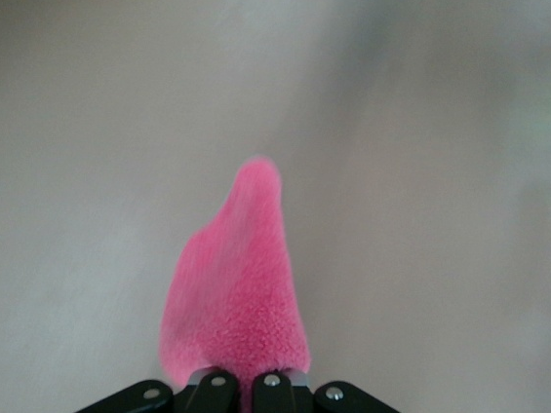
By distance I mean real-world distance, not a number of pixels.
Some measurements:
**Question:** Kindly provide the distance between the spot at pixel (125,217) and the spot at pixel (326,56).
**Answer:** Around 0.350 meters

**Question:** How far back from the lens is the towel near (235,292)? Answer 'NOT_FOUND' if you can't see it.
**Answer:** Around 0.144 meters

